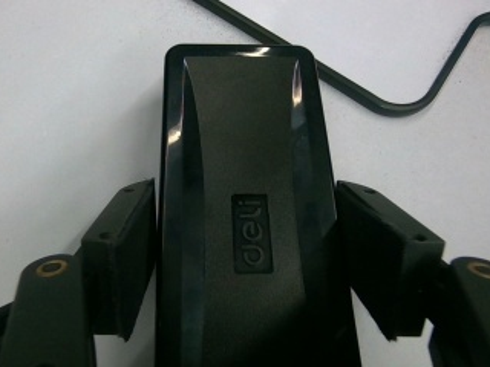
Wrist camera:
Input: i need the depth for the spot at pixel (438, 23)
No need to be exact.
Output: Around 159 mm.
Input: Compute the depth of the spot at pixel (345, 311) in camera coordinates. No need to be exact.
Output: 78 mm from the camera.
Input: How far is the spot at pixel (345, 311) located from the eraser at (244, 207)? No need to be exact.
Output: I'd say 33 mm.
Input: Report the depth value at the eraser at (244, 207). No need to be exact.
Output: Depth: 83 mm.
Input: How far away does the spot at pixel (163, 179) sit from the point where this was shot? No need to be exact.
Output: Looks like 84 mm.
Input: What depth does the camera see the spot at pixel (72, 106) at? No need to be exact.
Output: The spot at pixel (72, 106) sits about 128 mm away.
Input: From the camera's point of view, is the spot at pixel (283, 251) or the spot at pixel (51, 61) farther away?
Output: The spot at pixel (51, 61) is farther.
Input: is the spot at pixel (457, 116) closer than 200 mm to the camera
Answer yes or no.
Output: Yes.
